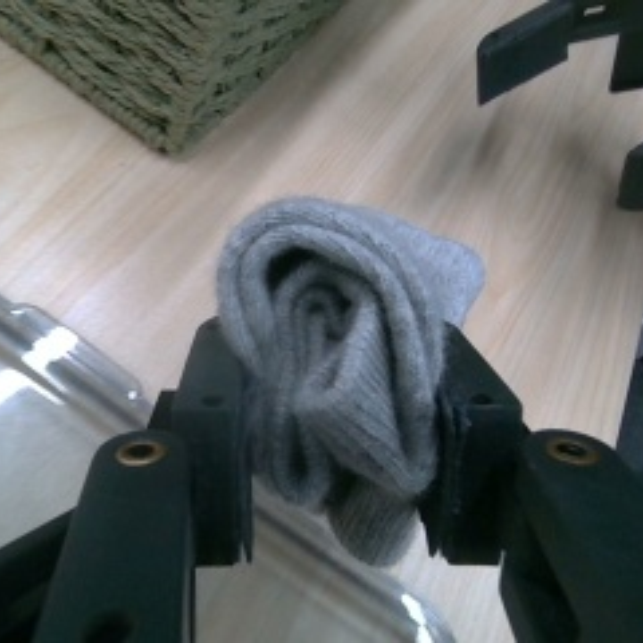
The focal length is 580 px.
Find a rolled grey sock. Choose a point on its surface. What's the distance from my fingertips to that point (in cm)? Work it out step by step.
Where the fingertips would meet: at (318, 359), depth ≈ 11.4 cm
Rolled grey sock: at (344, 363), depth ≈ 8.2 cm
Forward = object depth - fingertip depth = 8.2 - 11.4 = -3.2 cm
Right of the fingertips ≈ 0.1 cm
Down from the fingertips ≈ -0.2 cm
Total distance = sqrt(forward^2 + right^2 + down^2) = sqrt((-3.2)^2 + 0.1^2 + (-0.2)^2) = 3.2 cm
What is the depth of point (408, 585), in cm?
17.3
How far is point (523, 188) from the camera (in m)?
0.28
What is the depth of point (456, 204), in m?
0.25
